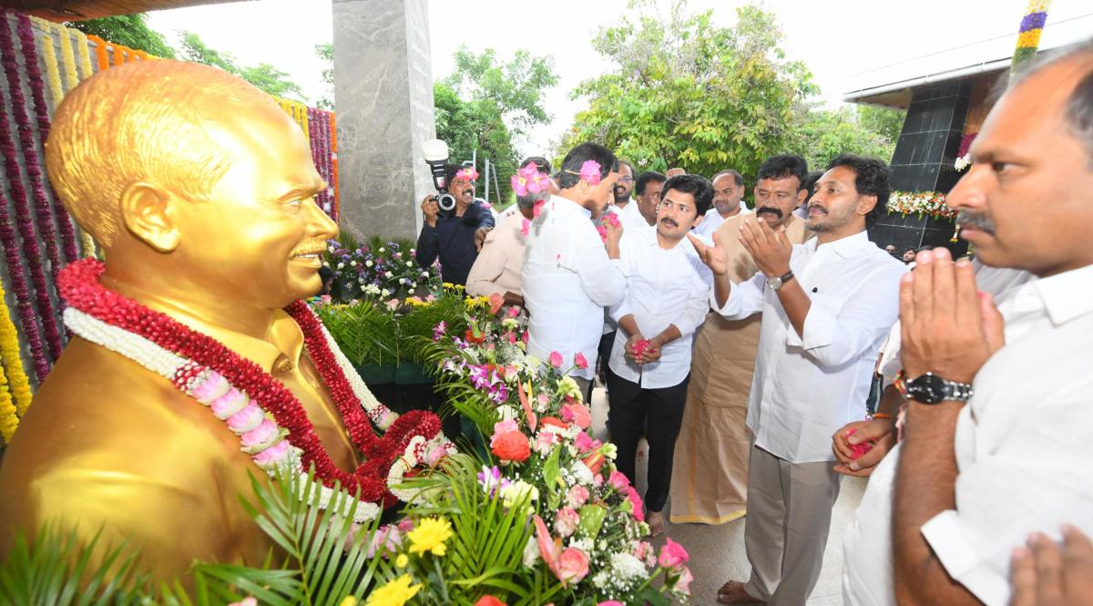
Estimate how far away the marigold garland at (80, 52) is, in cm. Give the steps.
Endpoints: (76, 29), (85, 79)
Actual size ≈ 37.3 cm
Size in the image = √((85 - 76)² + (79 - 29)²) = 51 px
Focal length ≈ 500 px
Distance from the camera = focal length × actual size / size in the image = 500 × 37.3 / 51 = 365.7 cm
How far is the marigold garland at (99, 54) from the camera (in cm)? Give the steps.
Endpoints: (92, 34), (103, 70)
Actual size ≈ 28.2 cm
Size in the image = √((103 - 92)² + (70 - 34)²) = 38 px
Distance from the camera = focal length × actual size / size in the image = 500 × 28.2 / 38 = 371.1 cm
